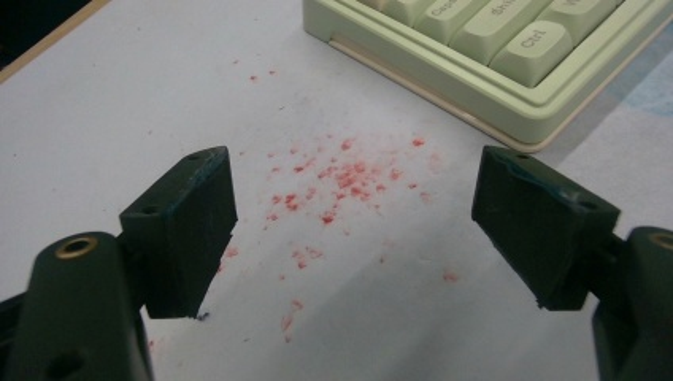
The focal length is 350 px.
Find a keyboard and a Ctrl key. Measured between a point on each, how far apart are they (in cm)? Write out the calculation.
Keyboard: pixel (510, 61), depth ≈ 11.9 cm
Ctrl key: pixel (540, 45), depth ≈ 11.6 cm
Gap in the image plane ≈ 1.0 cm
Depth gap = 11.9 − 11.6 = 0.3 cm
Total distance = √(gap in the image plane² + depth gap²) = √(1.0² + 0.3²) = 1.0 cm
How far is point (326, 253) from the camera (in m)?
0.136
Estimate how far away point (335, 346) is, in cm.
11.9
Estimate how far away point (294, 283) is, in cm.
13.4
